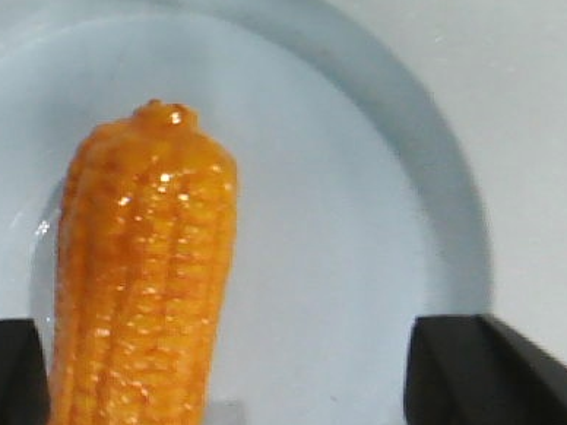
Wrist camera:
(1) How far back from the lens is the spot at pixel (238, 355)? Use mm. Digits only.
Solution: 205
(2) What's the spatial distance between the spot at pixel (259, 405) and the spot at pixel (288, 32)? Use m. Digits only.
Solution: 0.105
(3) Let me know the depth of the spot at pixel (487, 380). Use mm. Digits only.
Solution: 98
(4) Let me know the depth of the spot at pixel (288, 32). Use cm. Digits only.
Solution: 19.4
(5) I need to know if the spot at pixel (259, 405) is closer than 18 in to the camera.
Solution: Yes
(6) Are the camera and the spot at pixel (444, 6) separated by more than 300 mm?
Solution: No
